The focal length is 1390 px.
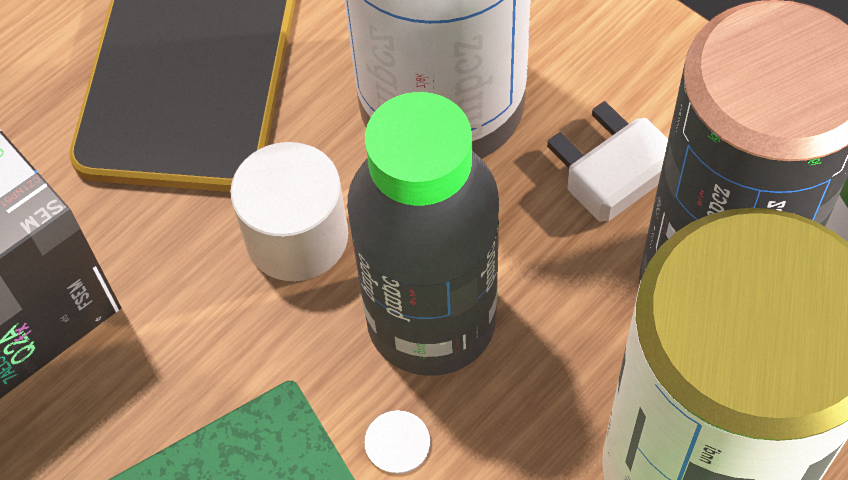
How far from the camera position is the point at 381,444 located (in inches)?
18.44

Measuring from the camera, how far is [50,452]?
473 millimetres

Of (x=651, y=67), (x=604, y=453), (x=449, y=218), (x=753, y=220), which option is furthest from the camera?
(x=651, y=67)

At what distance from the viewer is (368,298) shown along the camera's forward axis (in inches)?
17.78

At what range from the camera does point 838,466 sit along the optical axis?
0.461 m

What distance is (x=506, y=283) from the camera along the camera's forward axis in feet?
1.634

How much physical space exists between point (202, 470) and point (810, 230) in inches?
7.75

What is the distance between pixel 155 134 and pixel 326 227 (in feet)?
0.292

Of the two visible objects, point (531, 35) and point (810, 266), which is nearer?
point (810, 266)

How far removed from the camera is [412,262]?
1.345 ft

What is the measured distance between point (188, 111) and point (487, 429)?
0.169 m

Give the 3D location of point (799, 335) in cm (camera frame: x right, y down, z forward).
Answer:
(9.5, 2.4, 35.1)

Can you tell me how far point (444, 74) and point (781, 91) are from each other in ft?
0.435

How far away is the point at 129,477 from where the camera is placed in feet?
1.413

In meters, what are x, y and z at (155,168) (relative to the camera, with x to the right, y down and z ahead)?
(-0.100, -0.027, 0.517)

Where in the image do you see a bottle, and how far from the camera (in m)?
(425, 236), 0.404 m

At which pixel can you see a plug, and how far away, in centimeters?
(613, 163), 50.3 centimeters

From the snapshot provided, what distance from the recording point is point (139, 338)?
1.617 feet

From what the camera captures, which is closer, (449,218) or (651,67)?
(449,218)
